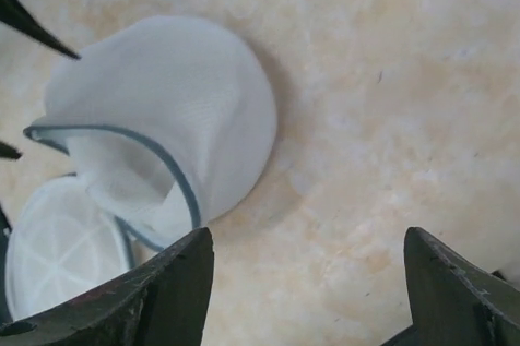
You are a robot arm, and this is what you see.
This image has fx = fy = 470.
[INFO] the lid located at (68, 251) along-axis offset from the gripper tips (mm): 132
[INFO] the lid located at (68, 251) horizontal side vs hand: left
